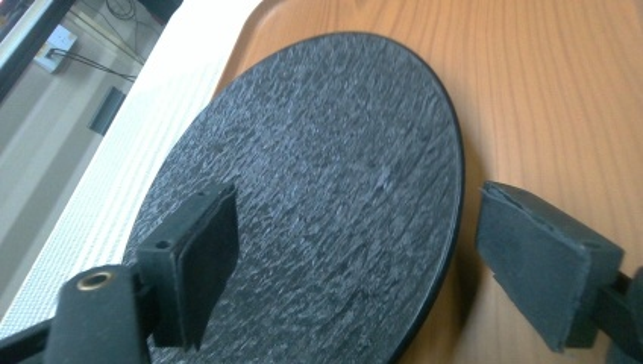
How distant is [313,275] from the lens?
138 mm

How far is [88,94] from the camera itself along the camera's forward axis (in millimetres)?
1298

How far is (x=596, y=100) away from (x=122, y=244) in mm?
315

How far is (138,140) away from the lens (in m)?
0.355

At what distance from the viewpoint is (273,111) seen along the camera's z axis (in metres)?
0.197

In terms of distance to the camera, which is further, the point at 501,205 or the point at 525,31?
the point at 525,31

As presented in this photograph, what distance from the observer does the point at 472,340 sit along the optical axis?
10.6 cm

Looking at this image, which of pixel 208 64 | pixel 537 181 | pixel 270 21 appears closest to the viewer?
pixel 537 181

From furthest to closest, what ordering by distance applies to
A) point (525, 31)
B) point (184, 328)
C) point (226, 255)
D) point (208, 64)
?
point (208, 64), point (525, 31), point (226, 255), point (184, 328)

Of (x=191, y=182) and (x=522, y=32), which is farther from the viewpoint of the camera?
(x=191, y=182)

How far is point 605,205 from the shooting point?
0.103 metres

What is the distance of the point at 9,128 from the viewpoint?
1104mm

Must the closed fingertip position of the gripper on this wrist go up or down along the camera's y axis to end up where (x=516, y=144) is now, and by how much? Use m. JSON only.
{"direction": "up", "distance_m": 0.022}

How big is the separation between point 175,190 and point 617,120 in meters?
0.227

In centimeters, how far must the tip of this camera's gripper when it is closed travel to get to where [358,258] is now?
2.6

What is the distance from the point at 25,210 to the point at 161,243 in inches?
57.52

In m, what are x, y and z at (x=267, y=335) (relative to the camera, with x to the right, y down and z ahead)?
(-0.023, 0.064, 0.136)

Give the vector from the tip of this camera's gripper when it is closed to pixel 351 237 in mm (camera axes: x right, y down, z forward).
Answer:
(2, 15, 21)

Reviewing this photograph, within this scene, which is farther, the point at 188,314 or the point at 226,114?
the point at 226,114

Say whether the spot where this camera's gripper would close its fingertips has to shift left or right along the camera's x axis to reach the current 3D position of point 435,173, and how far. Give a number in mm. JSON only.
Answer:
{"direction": "right", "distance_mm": 31}

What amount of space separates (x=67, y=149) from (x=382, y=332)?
1512 millimetres

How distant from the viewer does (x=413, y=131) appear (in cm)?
13.1

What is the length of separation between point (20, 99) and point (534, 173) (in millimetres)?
1535

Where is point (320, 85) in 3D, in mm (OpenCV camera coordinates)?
(-1, -52, 179)

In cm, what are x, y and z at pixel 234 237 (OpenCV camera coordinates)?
(-2.7, 1.7, 10.0)

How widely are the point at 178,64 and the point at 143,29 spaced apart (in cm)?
137.6

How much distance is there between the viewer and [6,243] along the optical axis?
3.582ft
